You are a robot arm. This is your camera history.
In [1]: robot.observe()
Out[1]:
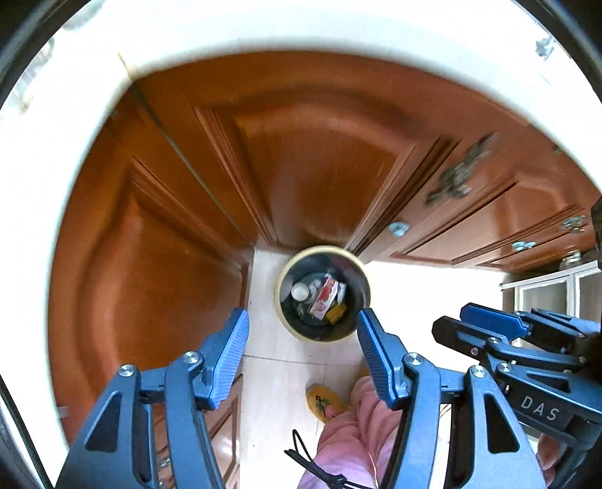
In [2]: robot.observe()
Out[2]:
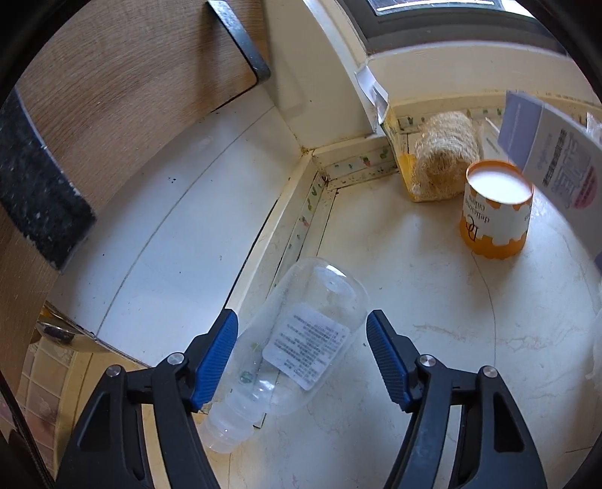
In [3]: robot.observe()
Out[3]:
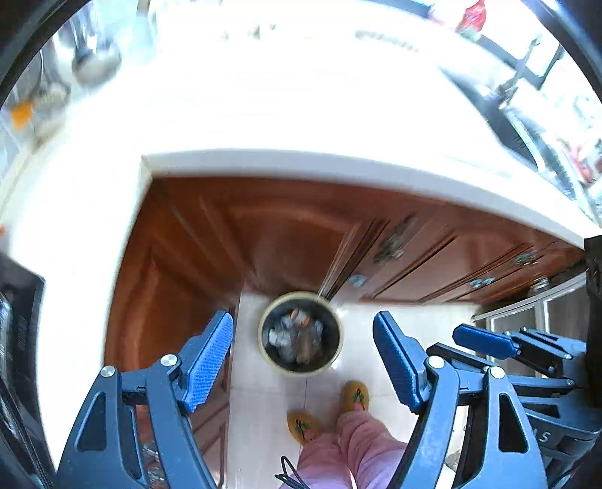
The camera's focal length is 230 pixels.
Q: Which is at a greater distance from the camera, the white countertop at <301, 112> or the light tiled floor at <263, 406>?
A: The light tiled floor
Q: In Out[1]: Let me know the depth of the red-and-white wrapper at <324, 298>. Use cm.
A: 72.6 cm
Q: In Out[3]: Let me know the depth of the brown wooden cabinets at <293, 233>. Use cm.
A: 37.0 cm
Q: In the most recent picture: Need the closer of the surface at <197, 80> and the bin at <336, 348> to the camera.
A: The surface at <197, 80>
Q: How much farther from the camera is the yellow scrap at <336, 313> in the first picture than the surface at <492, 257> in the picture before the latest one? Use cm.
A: 60.3 cm
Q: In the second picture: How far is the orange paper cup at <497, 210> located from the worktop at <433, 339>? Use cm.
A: 7.8 cm
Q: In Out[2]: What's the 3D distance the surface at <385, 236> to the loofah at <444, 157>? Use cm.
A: 7.5 cm
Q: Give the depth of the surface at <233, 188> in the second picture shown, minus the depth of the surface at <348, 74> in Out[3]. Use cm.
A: -10.4 cm
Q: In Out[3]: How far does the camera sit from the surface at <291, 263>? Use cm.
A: 51.2 cm
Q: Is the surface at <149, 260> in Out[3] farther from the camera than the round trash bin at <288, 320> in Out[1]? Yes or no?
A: No
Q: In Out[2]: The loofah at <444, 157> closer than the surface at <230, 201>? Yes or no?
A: Yes
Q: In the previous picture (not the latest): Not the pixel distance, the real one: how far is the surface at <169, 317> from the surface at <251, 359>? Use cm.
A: 5.3 cm
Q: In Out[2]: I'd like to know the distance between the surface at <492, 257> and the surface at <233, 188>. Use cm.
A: 18.2 cm
